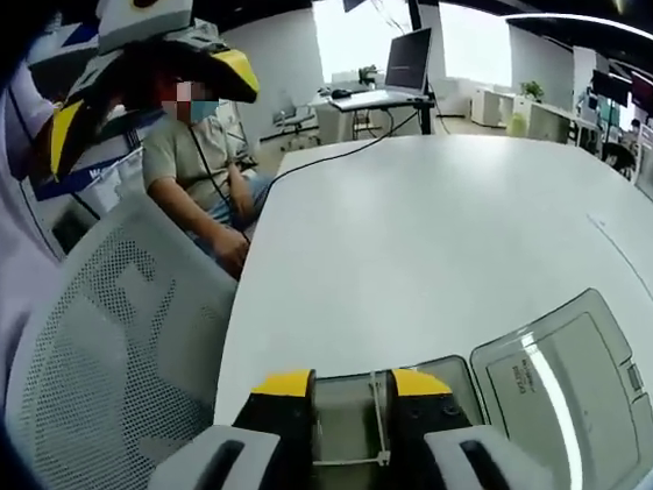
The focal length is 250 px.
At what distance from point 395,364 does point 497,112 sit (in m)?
4.99

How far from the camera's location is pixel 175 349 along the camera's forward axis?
0.19 meters

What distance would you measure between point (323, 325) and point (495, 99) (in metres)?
4.94

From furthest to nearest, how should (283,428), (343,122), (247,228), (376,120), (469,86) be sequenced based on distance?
1. (469,86)
2. (376,120)
3. (343,122)
4. (247,228)
5. (283,428)

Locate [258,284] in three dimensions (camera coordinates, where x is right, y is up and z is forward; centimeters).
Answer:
(-7.7, -4.4, 27.1)

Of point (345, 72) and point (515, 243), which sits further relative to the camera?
point (345, 72)

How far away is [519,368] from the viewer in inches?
4.03

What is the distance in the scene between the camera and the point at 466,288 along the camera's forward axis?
213 millimetres

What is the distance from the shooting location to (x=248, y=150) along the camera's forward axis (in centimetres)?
347.2

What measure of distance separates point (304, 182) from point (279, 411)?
0.44 m

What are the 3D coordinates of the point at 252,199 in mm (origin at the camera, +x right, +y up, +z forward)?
(-320, 197, 1011)

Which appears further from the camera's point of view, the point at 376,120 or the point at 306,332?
the point at 376,120

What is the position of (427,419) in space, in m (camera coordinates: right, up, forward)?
(0.033, -0.057, 0.061)

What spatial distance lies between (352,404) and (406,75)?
0.90m

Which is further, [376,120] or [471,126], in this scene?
[471,126]

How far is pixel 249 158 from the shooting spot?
3302mm

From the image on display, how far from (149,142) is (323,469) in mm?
1026

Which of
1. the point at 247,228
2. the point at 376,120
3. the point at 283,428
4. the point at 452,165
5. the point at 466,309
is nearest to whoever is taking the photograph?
the point at 283,428

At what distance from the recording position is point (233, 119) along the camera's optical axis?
3.02 meters

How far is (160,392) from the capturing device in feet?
0.50

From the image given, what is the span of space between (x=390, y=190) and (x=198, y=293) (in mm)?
319

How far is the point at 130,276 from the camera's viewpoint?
0.18 meters

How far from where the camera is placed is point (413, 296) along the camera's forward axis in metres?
0.22
